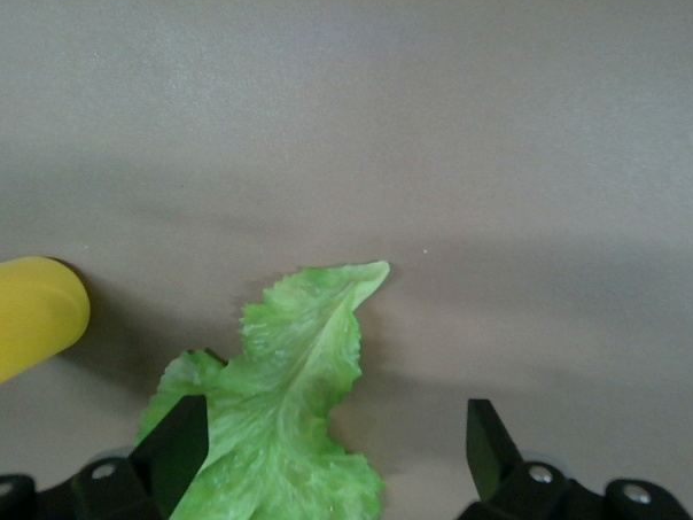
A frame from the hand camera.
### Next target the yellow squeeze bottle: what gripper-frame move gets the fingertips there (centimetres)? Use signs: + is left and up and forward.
12.7, 3.4, 2.7

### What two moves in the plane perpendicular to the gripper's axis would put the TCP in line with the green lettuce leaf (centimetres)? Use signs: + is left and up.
3.6, -5.3

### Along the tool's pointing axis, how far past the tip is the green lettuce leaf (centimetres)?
4.5

